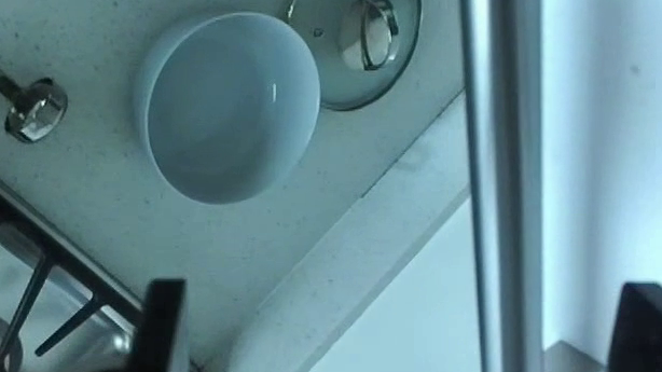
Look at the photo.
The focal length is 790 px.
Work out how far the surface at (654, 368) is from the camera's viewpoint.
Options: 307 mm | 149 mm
149 mm

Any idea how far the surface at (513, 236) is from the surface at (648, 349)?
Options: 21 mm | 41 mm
41 mm

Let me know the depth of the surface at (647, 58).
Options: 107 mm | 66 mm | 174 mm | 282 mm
174 mm

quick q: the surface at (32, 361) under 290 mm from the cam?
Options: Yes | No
No

